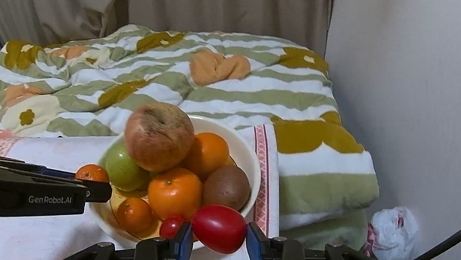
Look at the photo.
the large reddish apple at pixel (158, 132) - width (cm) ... 6.7
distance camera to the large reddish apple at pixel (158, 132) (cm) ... 22.6
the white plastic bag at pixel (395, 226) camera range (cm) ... 52.6
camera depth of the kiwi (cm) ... 24.4
